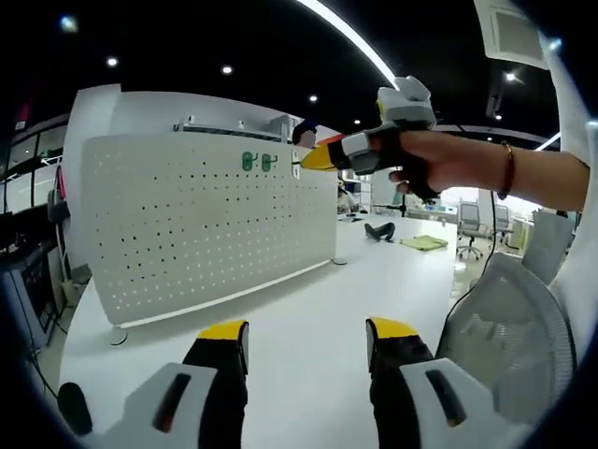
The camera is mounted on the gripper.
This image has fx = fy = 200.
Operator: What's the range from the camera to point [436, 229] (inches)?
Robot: about 50.2 in
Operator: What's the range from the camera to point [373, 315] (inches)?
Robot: about 14.4 in
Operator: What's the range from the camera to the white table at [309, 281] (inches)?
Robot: about 21.3 in
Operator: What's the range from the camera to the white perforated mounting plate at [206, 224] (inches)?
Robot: about 14.6 in
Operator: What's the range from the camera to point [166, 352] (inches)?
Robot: about 8.8 in
